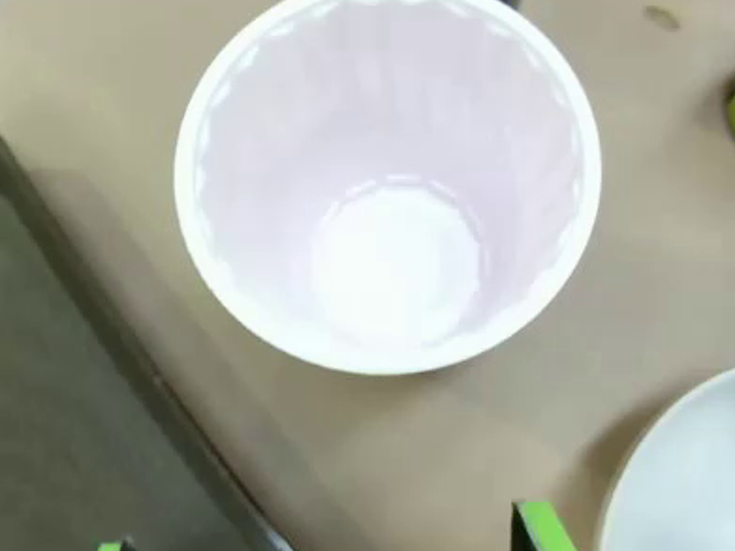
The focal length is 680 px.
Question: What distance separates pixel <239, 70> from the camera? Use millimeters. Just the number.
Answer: 158

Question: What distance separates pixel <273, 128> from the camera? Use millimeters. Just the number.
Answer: 186

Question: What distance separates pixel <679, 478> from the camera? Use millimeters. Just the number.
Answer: 219

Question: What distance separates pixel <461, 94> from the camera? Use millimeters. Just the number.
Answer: 190

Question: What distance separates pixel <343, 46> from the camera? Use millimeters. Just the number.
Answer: 175

